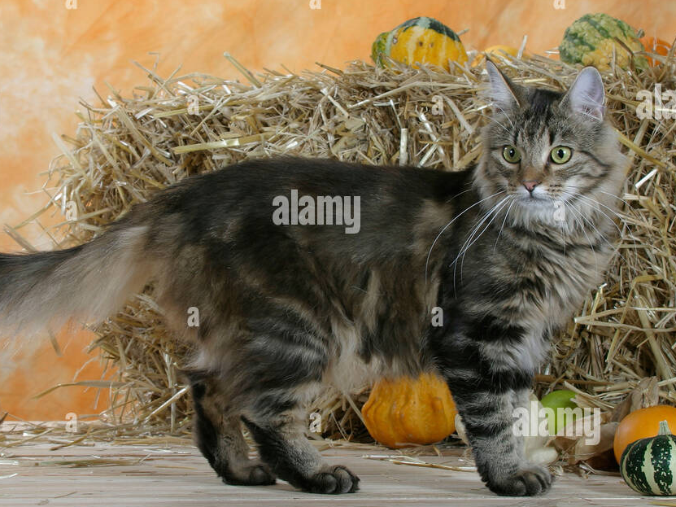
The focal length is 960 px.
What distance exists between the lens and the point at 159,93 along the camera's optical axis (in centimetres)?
330

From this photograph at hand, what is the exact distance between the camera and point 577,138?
7.58 ft

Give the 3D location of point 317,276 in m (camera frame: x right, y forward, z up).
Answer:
(-0.05, 2.33, -0.06)

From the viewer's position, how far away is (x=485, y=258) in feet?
7.51

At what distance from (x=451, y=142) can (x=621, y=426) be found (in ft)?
3.29

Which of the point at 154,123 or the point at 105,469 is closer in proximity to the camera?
the point at 105,469

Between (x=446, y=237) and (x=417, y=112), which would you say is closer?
(x=446, y=237)

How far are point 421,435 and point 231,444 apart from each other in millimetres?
753

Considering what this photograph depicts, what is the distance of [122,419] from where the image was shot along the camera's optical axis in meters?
3.39

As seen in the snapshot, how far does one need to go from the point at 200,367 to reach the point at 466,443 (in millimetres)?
931

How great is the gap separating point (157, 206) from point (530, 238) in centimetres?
94

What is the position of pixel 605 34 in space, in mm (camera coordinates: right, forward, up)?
(892, 3207, 730)

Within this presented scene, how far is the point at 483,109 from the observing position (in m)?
2.89

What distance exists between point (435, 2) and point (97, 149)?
1774mm

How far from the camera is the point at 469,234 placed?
233 centimetres

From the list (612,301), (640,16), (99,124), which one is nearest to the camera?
(612,301)

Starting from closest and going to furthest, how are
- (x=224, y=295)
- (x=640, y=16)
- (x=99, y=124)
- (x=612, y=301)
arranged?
(x=224, y=295) → (x=612, y=301) → (x=99, y=124) → (x=640, y=16)

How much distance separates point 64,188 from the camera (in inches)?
130

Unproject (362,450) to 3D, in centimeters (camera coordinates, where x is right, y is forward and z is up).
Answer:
(7, 296, -61)

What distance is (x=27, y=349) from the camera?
4.10m

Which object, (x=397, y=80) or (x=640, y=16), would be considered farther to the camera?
(x=640, y=16)

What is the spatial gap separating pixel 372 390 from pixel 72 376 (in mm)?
1896

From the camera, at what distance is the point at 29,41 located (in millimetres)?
4142
